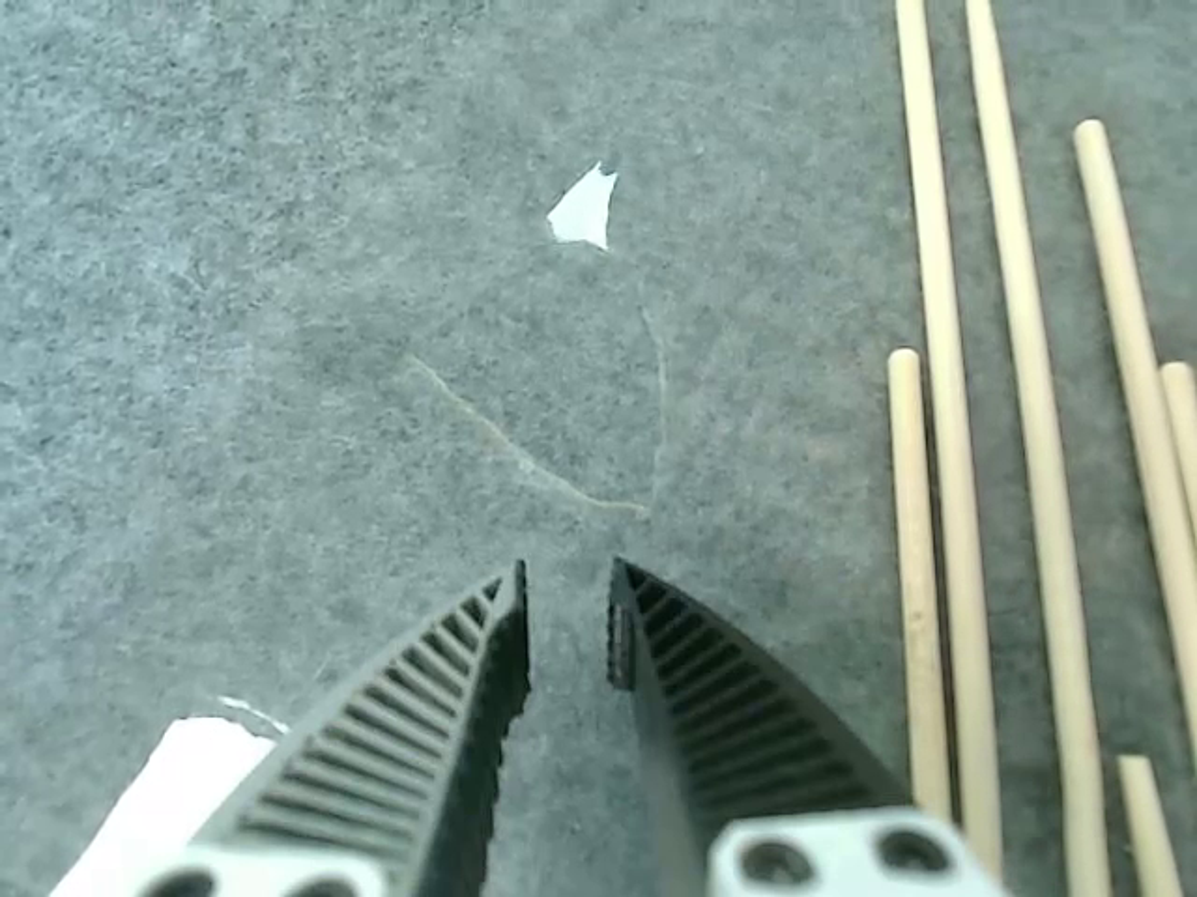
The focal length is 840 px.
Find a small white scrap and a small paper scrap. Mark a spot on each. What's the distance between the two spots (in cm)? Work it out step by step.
Small white scrap: at (580, 213), depth ~ 17.9 cm
Small paper scrap: at (206, 755), depth ~ 15.0 cm
Difference in the image plane ~ 12.3 cm
Depth difference = 17.9 - 15.0 = 2.9 cm
Total distance = sqrt(difference in the image plane**2 + depth difference**2) = sqrt(12.3**2 + 2.9**2) = 12.6 cm
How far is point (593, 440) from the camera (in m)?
0.17
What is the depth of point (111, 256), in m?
0.18
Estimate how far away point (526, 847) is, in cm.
14.4
